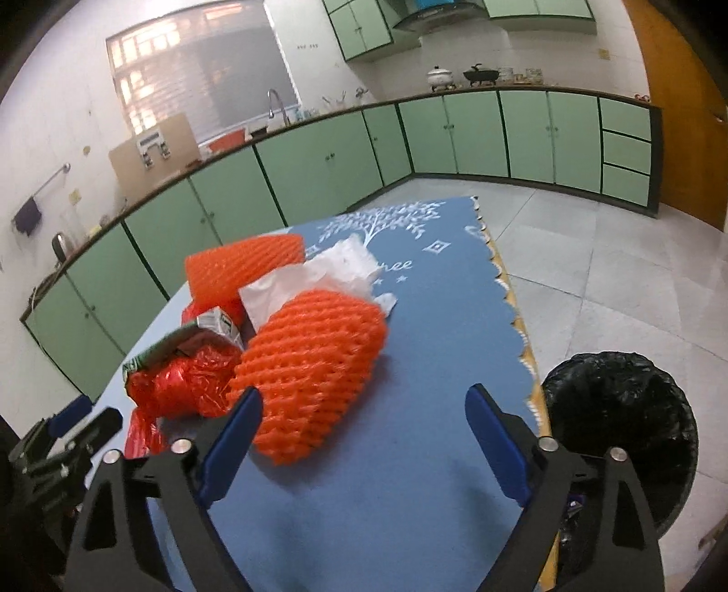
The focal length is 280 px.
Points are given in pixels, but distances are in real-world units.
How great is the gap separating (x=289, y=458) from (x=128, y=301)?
1.618 metres

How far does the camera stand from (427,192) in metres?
2.001

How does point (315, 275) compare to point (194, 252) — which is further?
point (194, 252)

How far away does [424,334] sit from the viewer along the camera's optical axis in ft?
0.736

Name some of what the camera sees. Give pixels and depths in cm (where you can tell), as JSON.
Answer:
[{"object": "red bag", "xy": [182, 386], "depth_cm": 18.0}, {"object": "black liner", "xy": [619, 401]}, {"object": "paper", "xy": [327, 269], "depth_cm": 21.6}, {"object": "wrapper", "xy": [182, 340], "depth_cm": 19.7}, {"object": "tiled floor", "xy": [614, 254]}]

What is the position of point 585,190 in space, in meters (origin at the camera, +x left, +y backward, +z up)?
(-1.525, -1.338, 0.826)

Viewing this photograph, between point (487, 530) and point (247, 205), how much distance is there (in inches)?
68.89

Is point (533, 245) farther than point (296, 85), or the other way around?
point (296, 85)

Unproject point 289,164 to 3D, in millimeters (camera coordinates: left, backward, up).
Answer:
(479, -1573, 934)

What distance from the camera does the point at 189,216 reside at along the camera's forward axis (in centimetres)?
126.5

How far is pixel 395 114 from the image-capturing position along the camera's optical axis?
2.003 m

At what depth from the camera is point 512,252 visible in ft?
3.706

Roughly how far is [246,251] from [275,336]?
0.134 meters

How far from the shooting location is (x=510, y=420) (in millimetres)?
81

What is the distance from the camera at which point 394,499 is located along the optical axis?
0.431 feet

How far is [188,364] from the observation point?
191 mm

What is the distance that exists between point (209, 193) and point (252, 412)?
1623mm

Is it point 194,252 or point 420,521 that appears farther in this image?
point 194,252
